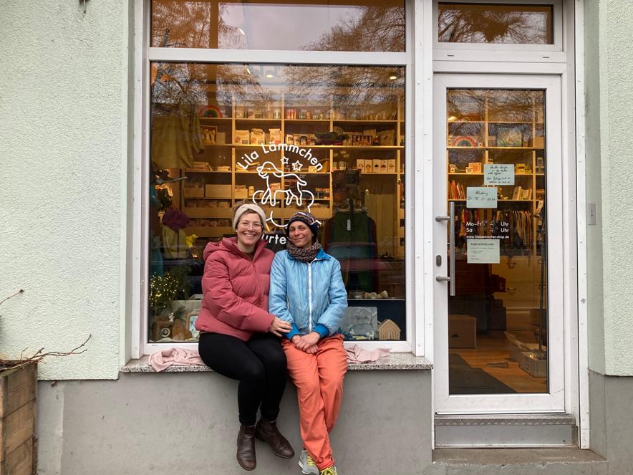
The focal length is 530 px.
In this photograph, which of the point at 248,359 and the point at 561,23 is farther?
the point at 561,23

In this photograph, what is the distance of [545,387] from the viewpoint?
3.52 metres

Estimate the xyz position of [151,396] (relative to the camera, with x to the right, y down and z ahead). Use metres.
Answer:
(-0.95, 0.92, 3.11)

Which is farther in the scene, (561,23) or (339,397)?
(561,23)

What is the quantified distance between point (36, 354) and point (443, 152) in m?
2.78

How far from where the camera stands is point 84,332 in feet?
10.2

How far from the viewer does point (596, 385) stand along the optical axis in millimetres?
3309

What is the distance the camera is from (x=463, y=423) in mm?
3391

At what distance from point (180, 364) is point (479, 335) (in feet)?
6.36

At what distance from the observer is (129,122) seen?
3175mm

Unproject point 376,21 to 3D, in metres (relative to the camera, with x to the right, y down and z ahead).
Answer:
(0.41, -1.49, 3.66)

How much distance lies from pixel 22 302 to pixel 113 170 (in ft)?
3.00

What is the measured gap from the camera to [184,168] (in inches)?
150

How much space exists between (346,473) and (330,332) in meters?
0.83

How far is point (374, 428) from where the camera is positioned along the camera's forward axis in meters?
3.17

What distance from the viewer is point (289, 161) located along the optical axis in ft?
12.9

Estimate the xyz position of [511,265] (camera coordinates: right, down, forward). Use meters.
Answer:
(1.31, 0.19, 3.58)

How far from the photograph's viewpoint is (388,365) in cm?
316

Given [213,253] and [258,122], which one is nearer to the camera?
[213,253]

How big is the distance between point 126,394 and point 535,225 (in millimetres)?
2769

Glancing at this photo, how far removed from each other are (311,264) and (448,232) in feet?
3.19
